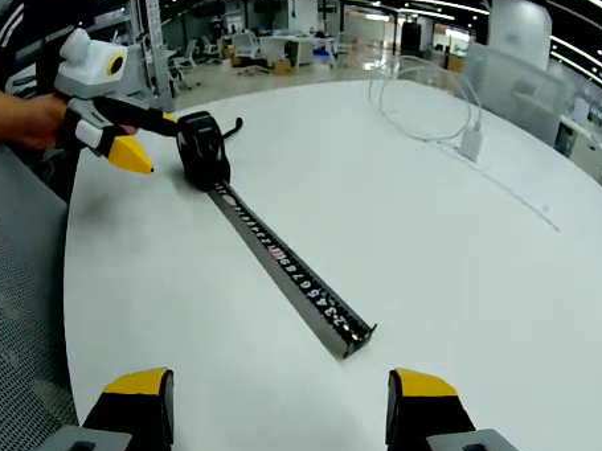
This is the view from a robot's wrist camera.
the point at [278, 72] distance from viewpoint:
3.97 meters
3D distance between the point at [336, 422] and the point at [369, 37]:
6.14 meters
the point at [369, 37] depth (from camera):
4.64 meters
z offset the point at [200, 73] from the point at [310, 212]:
3.93 meters
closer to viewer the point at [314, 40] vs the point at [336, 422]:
the point at [336, 422]
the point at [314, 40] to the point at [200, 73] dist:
2.08 meters
